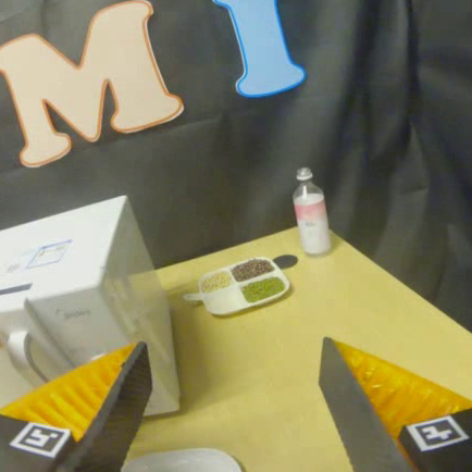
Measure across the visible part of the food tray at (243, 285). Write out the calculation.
True size ≈ 16.8 cm
Edges: (197, 301), (282, 272)
Apparent size = √((282 − 197)² + (301 − 272)²) = 90 px
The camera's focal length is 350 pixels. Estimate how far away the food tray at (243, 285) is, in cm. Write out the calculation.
Distance = focal length × true size / apparent size = 350 × 16.8 / 90 = 65.3 cm
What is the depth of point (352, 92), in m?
0.713
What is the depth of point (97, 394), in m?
0.095
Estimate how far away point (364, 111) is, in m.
0.746
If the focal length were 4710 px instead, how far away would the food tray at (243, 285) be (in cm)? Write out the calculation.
Distance = focal length × true size / apparent size = 4710 × 16.8 / 90 = 879.2 cm
